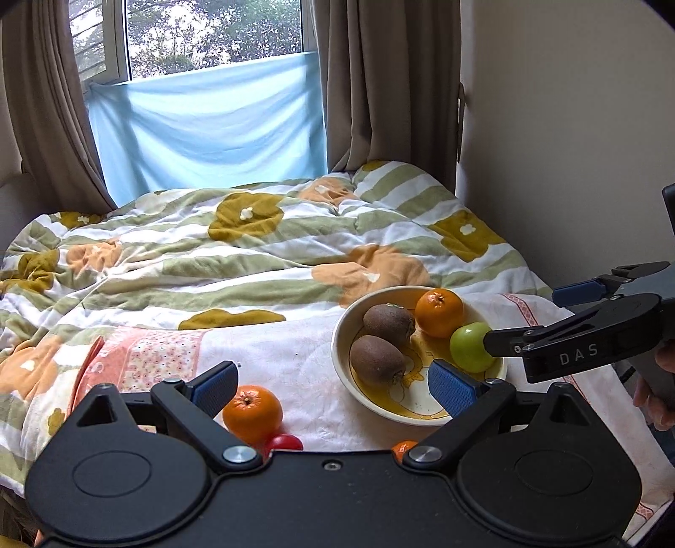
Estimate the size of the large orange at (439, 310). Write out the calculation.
Real size ≈ 5.8 cm
Endpoints: (439, 288), (439, 337)
Size in the image = 337 - 288 = 49 px
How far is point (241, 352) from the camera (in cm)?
36.5
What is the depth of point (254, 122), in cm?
126.0
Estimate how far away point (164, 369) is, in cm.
34.2
